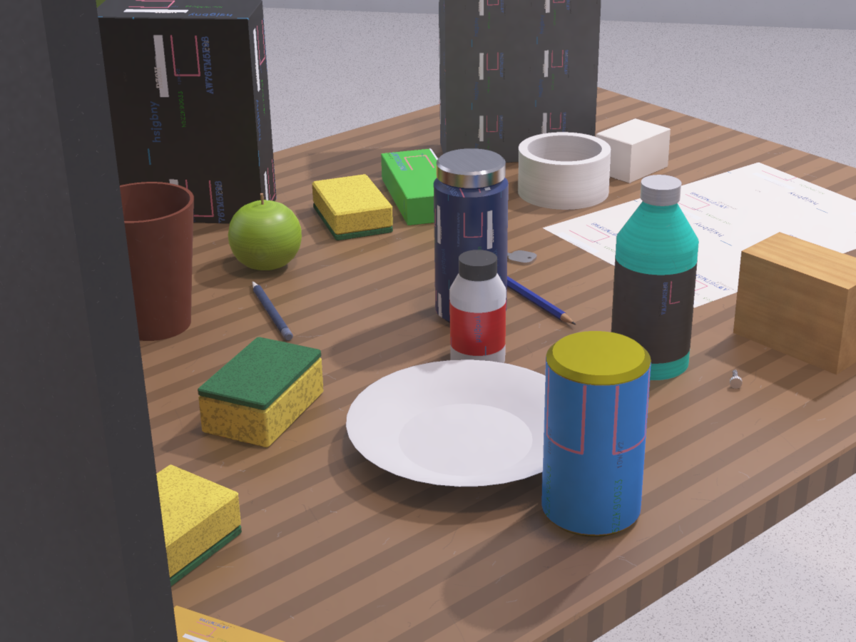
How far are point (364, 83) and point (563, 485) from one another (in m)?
3.218

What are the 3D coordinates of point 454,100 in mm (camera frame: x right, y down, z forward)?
(28, -234, 1460)

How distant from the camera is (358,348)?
113.2 centimetres

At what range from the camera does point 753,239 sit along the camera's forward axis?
4.301 ft

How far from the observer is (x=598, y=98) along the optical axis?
5.528 ft

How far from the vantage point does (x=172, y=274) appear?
1124mm

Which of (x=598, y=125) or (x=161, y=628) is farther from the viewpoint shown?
(x=598, y=125)

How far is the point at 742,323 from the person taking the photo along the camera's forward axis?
113.5 centimetres

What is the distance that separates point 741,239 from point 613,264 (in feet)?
0.454

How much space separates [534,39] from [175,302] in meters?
0.518

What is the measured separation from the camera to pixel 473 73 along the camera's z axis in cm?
144.8

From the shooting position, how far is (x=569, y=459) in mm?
874

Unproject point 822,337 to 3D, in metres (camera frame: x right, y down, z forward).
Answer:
(0.310, 0.013, 1.080)

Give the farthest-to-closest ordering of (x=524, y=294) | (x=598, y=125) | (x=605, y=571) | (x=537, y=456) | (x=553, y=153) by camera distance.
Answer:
1. (x=598, y=125)
2. (x=553, y=153)
3. (x=524, y=294)
4. (x=537, y=456)
5. (x=605, y=571)

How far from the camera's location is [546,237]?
4.336 feet

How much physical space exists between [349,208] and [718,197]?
1.249 ft

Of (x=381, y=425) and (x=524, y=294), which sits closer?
(x=381, y=425)
